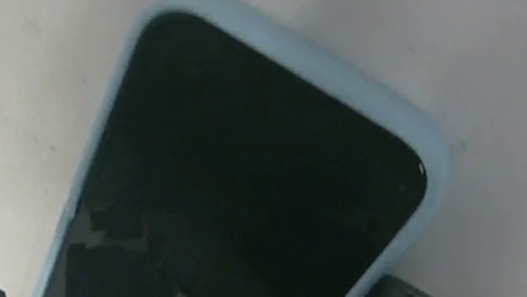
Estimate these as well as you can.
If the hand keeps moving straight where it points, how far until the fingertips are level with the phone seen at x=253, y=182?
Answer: About 1.2 centimeters
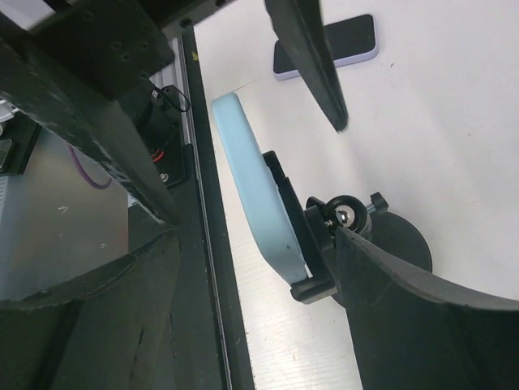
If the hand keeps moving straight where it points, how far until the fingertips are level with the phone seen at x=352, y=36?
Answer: About 36.9 centimeters
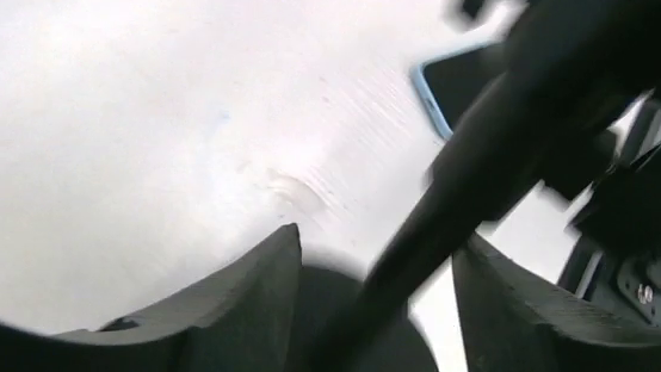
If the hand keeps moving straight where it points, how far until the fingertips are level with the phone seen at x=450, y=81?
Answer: About 24.4 centimeters
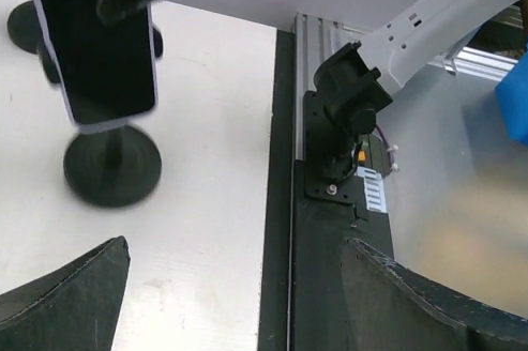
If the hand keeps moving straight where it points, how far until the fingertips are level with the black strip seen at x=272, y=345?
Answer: About 8.0 centimeters
